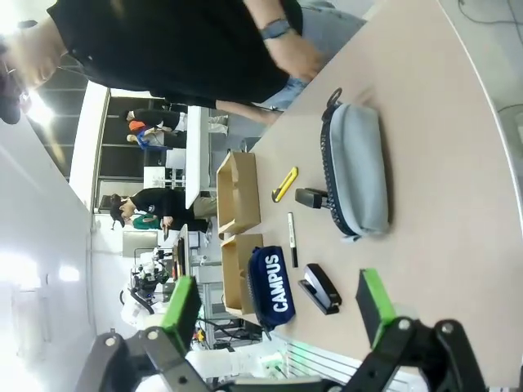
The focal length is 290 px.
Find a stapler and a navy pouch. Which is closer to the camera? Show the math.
Stapler: at (320, 287), depth ≈ 55.2 cm
Navy pouch: at (273, 286), depth ≈ 72.5 cm
Compare the depths: 55.2 < 72.5
Closer: stapler
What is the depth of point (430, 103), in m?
0.352
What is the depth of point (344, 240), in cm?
53.0
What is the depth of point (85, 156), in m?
4.982
